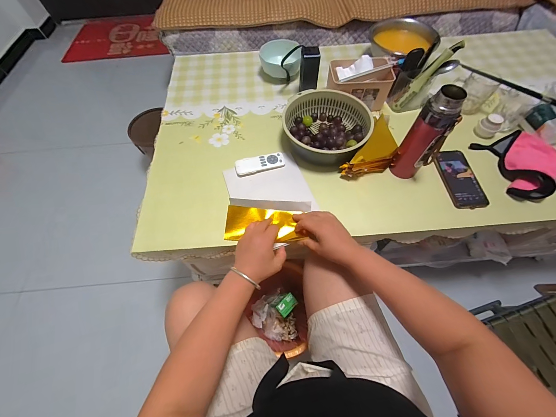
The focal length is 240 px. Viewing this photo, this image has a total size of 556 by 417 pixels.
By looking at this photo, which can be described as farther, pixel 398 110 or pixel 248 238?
pixel 398 110

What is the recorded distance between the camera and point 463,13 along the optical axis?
123.0cm

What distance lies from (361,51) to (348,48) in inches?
1.90

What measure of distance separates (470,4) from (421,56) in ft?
3.506

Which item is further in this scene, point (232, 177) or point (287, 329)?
point (287, 329)

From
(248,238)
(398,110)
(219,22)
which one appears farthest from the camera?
(219,22)

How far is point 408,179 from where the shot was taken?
600 millimetres

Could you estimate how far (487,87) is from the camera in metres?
0.636

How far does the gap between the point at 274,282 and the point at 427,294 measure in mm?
505

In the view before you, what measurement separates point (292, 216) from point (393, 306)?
0.263 metres

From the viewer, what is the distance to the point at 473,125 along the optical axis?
0.665 meters

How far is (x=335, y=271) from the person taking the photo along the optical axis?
50.1 cm

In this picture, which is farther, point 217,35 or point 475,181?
point 217,35

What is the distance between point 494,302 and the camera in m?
0.913

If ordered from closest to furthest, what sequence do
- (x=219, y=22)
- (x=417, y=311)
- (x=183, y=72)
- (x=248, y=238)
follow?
(x=417, y=311)
(x=248, y=238)
(x=183, y=72)
(x=219, y=22)

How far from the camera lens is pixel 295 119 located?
0.675 m

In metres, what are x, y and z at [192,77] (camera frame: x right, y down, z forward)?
(-0.297, -0.456, 0.832)

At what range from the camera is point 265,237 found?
45.6 cm

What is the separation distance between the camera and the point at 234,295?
401 mm

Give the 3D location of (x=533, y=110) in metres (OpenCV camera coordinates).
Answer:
(0.650, -0.250, 0.606)

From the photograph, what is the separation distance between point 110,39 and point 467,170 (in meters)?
2.721

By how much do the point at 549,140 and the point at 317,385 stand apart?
80.3 cm

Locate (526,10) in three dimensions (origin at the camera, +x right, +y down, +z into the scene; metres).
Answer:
(1.255, -0.998, 1.205)
